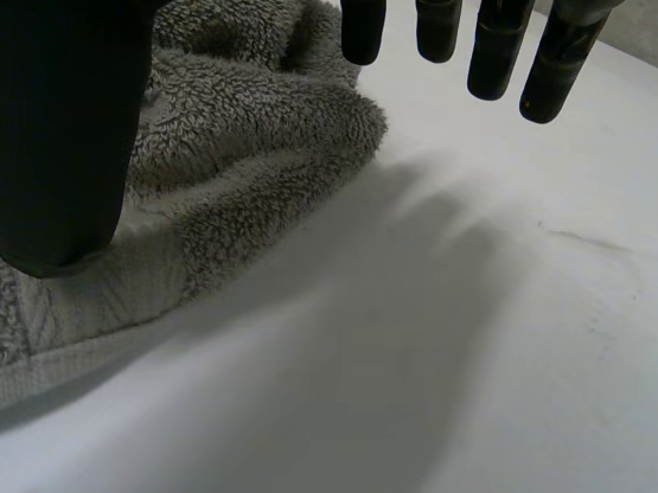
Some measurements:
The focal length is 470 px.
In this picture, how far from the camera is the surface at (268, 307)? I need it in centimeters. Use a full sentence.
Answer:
The range from the camera to the surface at (268, 307) is 14.9 cm.
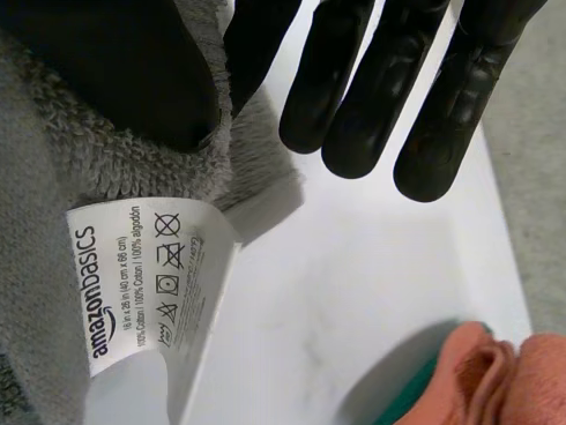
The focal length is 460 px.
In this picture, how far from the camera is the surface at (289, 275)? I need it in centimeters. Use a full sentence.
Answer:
The range from the camera to the surface at (289, 275) is 21.7 cm.
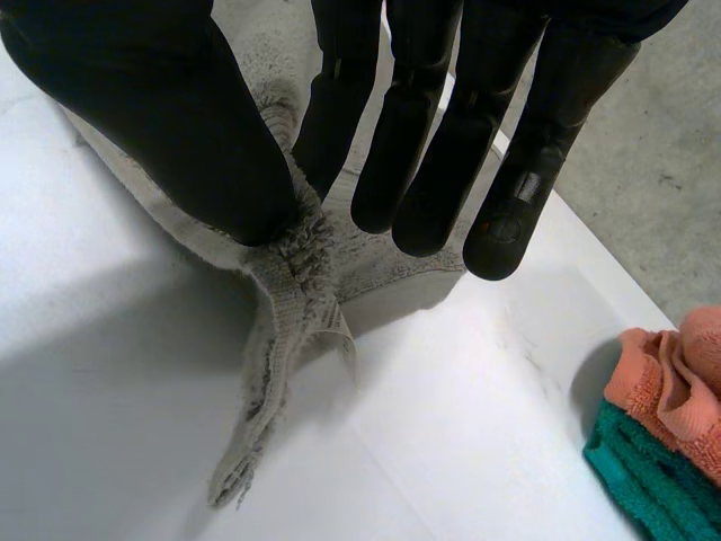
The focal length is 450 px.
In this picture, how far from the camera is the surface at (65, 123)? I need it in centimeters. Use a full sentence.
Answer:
The range from the camera to the surface at (65, 123) is 18.5 cm.
